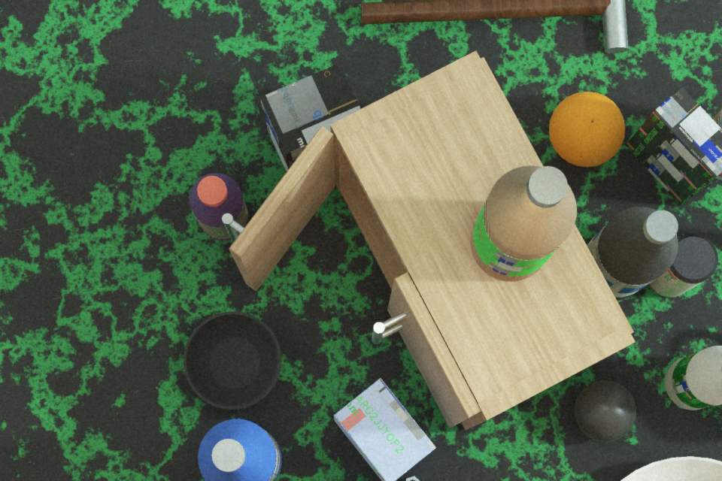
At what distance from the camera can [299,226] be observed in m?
1.822

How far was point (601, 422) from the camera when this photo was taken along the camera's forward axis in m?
1.774

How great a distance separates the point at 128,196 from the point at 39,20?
0.756 feet

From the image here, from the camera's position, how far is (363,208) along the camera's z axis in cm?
185.2

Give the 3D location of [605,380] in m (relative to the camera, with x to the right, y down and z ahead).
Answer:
(0.265, 0.152, 1.803)

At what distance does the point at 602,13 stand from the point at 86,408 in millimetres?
732

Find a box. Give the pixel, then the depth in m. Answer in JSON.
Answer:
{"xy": [383, 432], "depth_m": 1.683}

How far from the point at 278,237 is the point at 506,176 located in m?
0.395

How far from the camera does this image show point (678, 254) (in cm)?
172.9

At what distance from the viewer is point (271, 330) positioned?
1810 mm

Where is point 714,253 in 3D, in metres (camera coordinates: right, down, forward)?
(0.369, 0.014, 1.730)

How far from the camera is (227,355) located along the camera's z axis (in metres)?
1.840

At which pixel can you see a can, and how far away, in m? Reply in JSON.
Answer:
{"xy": [687, 266], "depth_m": 1.728}

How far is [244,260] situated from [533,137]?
43.2 centimetres

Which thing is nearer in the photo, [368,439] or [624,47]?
[368,439]

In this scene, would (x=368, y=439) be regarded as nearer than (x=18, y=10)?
Yes

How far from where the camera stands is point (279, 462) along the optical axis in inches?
69.41

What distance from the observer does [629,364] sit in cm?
184.6

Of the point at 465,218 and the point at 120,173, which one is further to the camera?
the point at 120,173
